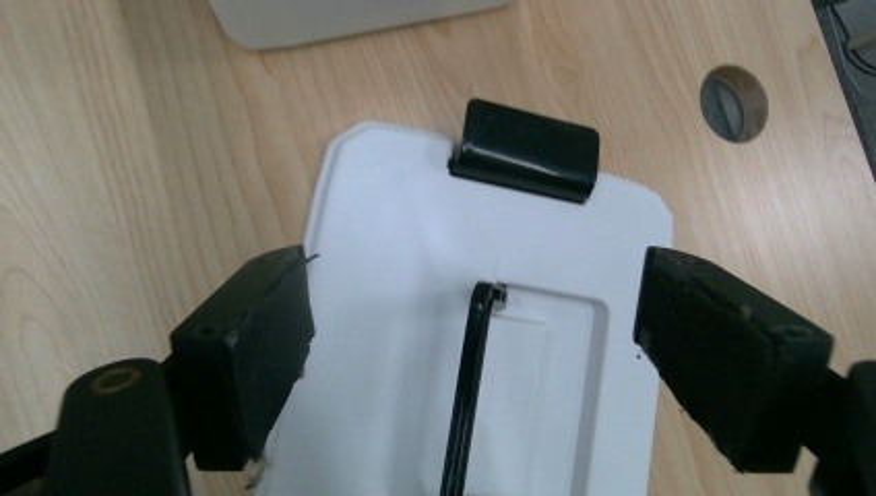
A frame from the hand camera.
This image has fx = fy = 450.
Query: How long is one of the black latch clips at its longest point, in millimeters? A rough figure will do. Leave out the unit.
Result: 64
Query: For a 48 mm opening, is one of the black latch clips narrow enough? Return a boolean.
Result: true
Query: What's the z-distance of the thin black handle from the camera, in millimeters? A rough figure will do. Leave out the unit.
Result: 176
